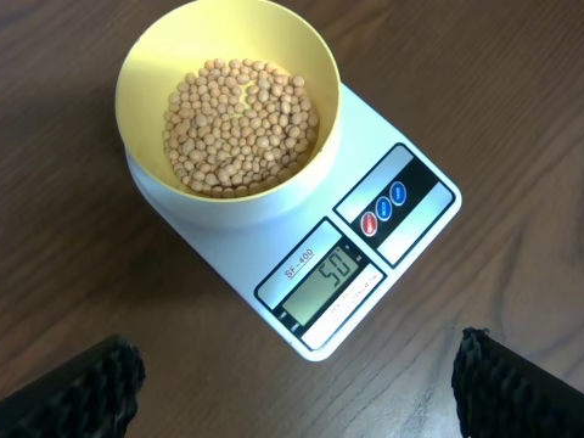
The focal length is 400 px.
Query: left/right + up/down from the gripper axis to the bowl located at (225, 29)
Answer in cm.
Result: Go 4.5 centimetres to the left and 7.1 centimetres up.
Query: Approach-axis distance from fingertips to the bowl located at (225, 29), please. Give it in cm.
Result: Around 19.6 centimetres forward.
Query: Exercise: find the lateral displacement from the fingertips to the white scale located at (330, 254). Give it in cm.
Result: I'd say 1.9 centimetres to the right.
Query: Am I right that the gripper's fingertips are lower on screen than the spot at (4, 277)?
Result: Yes.
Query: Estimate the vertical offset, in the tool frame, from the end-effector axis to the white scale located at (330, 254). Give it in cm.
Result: Move 6.0 centimetres down.
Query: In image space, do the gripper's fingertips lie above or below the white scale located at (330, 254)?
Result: The gripper's fingertips appear below the white scale located at (330, 254) in the photo.
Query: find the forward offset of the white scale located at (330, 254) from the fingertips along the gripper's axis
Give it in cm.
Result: Looks like 14.8 centimetres.
